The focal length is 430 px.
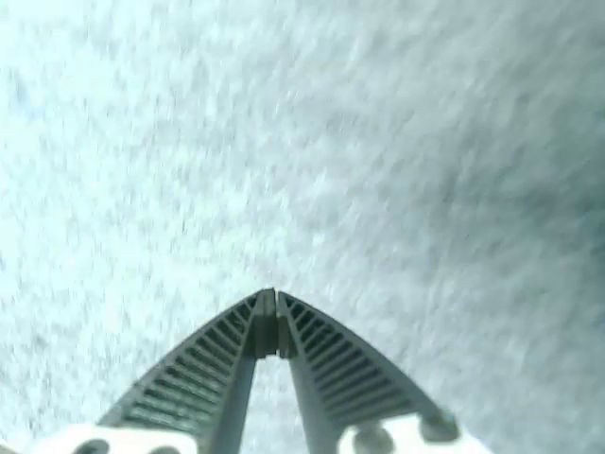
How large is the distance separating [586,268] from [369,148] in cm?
11.7

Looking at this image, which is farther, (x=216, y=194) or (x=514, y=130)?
(x=216, y=194)

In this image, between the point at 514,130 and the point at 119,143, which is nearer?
the point at 514,130

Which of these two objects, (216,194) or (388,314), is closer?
(388,314)

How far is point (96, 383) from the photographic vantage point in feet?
0.862

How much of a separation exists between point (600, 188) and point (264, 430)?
210mm

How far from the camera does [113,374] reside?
0.260m

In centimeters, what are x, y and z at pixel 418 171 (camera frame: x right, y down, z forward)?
(6.0, -2.9, 21.7)

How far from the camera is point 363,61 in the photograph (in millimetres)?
222

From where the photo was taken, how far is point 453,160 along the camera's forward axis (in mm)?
213

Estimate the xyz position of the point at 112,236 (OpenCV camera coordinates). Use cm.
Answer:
(-11.4, 0.5, 25.9)

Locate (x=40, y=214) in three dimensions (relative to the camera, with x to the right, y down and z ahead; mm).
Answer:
(-165, -9, 272)

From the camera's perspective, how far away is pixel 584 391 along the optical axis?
0.657 ft

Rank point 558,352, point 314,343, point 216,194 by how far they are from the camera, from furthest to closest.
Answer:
point 216,194 → point 558,352 → point 314,343

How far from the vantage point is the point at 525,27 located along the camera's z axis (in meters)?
0.204

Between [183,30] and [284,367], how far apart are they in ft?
0.655

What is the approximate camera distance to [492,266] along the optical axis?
0.685 feet

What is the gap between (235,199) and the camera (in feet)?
0.790

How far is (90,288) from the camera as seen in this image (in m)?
0.264

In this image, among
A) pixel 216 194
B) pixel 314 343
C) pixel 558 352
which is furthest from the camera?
pixel 216 194

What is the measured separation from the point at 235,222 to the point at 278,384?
93 millimetres

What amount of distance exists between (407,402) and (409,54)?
18.3 centimetres

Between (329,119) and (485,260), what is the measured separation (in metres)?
0.107
